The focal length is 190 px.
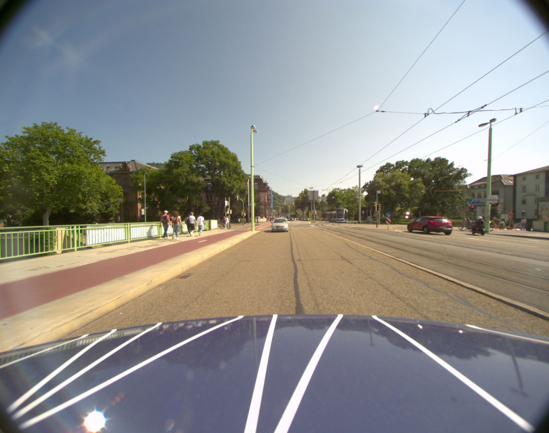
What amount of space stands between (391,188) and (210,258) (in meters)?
50.1

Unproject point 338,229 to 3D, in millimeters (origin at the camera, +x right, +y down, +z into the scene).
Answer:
(7224, 1248, 22218)

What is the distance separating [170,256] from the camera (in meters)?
7.38

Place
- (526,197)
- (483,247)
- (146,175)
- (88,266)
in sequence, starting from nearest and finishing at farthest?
(88,266) → (483,247) → (146,175) → (526,197)

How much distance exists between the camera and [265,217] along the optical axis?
6170 centimetres

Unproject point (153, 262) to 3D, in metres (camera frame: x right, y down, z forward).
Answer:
(-4.17, 1.49, 6.56)

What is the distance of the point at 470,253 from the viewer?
7.52m

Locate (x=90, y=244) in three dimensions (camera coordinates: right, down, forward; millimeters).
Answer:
(-7849, 1104, 8194)

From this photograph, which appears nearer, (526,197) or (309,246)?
(309,246)

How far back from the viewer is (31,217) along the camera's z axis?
145 feet

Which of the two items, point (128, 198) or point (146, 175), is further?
point (128, 198)

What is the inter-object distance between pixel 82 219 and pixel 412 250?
202 ft

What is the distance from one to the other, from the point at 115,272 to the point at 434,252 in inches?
443

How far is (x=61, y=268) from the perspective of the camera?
572 cm

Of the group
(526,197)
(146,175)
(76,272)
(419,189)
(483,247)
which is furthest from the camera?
(526,197)

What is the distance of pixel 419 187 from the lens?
44.3 m

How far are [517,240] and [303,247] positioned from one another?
14.8 meters

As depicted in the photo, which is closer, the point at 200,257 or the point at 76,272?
the point at 76,272

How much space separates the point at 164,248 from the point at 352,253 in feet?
28.2

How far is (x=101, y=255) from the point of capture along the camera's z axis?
7663mm

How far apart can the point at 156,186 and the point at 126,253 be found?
39.5 metres

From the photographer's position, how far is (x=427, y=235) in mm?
15468

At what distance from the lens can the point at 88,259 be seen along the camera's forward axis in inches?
269
